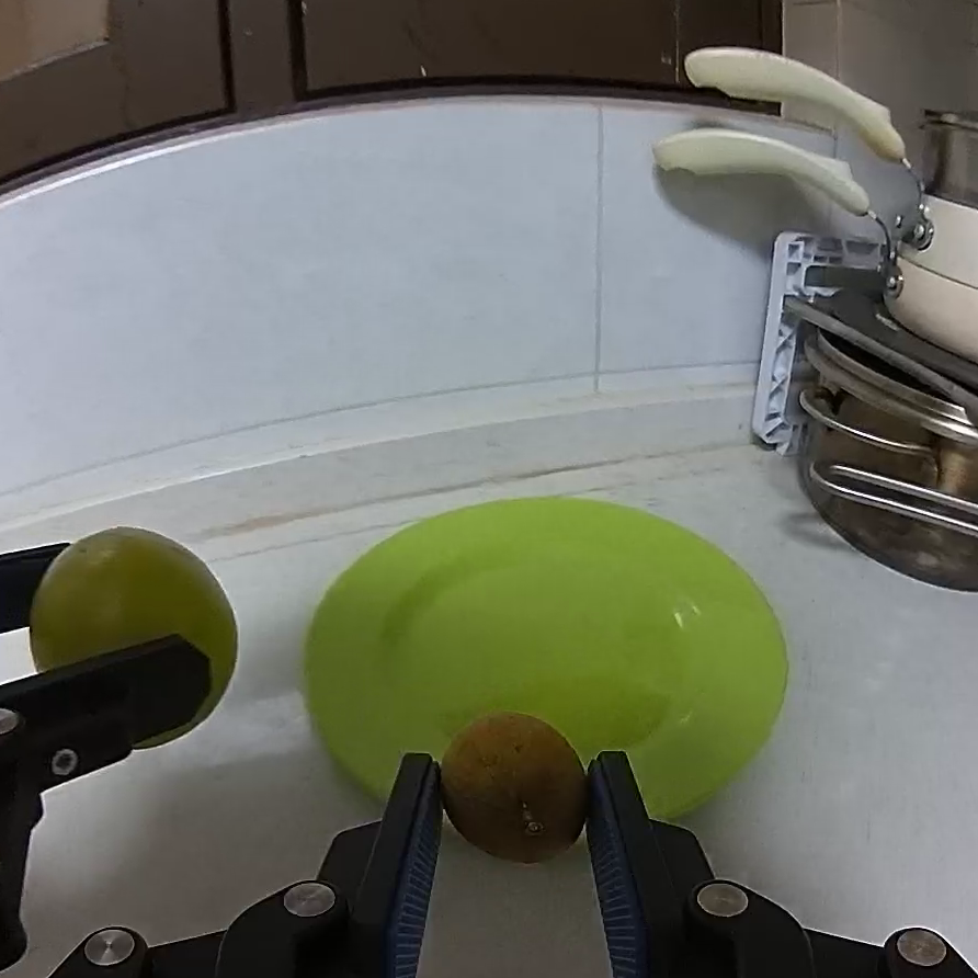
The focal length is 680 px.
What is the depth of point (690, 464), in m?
0.47
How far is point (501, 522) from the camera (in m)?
0.38
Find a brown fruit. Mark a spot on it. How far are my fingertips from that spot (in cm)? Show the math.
Where the fingertips would meet: at (519, 777), depth ≈ 12.9 cm
Brown fruit: at (518, 802), depth ≈ 10.9 cm
Ahead = object depth - fingertip depth = 10.9 - 12.9 = -2.0 cm
Right of the fingertips ≈ 0.0 cm
Down from the fingertips ≈ -0.1 cm
Straight-line distance = √(ahead² + right² + down²) = √((-2.0)² + 0.0² + (-0.1)²) = 2.0 cm
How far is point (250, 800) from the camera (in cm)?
26.1
